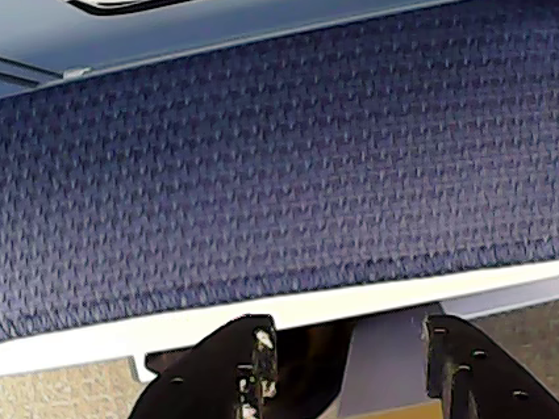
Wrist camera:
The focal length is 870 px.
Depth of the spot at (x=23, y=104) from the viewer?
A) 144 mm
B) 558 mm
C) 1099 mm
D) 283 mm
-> D)
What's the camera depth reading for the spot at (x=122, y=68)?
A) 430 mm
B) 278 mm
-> B)
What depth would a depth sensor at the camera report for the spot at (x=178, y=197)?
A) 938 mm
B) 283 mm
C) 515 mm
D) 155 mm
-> B)
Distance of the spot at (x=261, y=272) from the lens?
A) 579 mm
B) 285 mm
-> B)
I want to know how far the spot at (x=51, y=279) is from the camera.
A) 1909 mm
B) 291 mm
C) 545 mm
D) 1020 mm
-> B)
